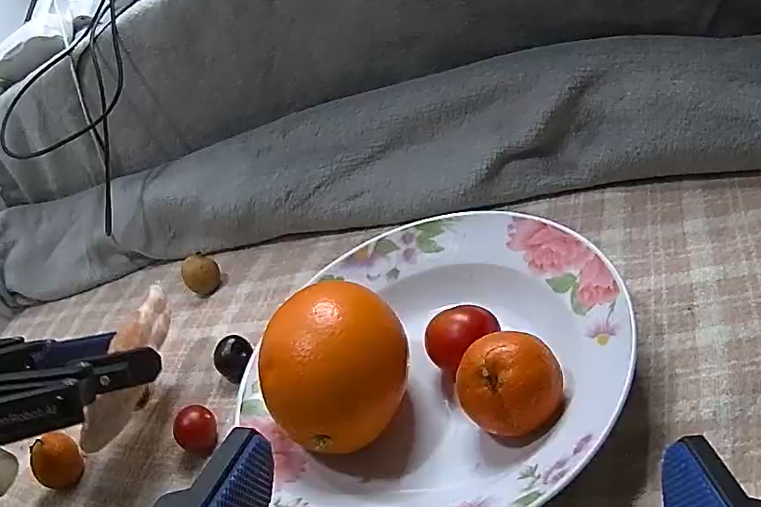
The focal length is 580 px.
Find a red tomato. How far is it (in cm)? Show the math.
Pixel: (460, 332)
Opposite edges: (430, 359), (481, 308)
Apparent size = √((481 - 430)² + (359 - 308)²) = 72 px
Actual size ≈ 3.1 cm
Distance = focal length × actual size / apparent size = 580 × 3.1 / 72 = 25.0 cm
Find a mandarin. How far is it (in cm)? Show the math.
Pixel: (510, 382)
Opposite edges: (474, 423), (549, 348)
Apparent size = √((549 - 474)² + (423 - 348)²) = 106 px
Actual size ≈ 4.0 cm
Distance = focal length × actual size / apparent size = 580 × 4.0 / 106 = 21.9 cm
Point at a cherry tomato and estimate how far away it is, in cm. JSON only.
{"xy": [194, 425], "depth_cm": 26.7}
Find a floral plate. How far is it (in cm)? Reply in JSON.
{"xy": [622, 340], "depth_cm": 21.0}
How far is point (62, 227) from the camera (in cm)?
46.2
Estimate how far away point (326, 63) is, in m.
0.363
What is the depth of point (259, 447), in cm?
10.9
